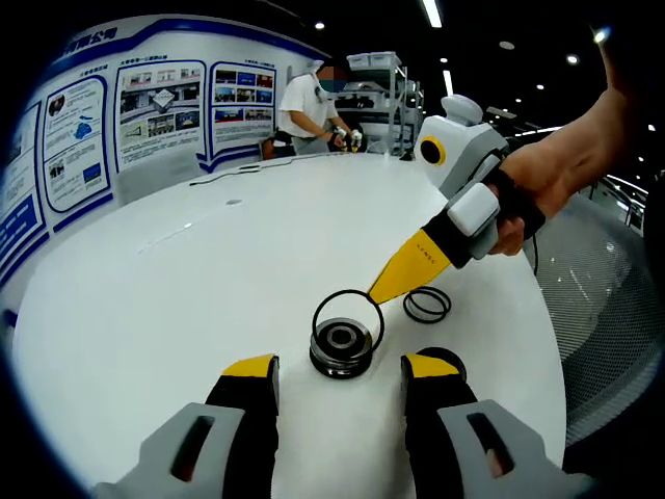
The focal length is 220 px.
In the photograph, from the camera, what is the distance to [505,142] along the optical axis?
13.0cm

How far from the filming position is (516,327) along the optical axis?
0.158m

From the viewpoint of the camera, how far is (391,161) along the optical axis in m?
1.219

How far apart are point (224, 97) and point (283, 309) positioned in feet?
8.325

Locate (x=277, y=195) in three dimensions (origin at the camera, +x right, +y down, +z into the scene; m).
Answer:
(-0.138, -0.140, 0.494)

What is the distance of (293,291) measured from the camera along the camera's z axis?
0.689ft

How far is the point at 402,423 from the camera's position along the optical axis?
4.01 inches

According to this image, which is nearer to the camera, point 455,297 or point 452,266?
point 455,297

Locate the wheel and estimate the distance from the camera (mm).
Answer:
[341, 351], 131 mm

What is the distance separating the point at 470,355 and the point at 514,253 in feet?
0.334

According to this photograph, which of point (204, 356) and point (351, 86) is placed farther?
point (351, 86)

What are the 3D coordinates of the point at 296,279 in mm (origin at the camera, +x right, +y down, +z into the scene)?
(-42, 25, 227)

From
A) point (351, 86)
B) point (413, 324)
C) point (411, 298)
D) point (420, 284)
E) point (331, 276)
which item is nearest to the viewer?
point (420, 284)

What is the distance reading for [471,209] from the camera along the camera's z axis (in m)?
0.107

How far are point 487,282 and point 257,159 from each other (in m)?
2.815

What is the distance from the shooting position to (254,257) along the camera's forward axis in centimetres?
26.1

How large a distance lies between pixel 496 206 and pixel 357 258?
17.8cm

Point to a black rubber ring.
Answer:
(347, 317)

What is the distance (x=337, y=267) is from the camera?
0.247 meters
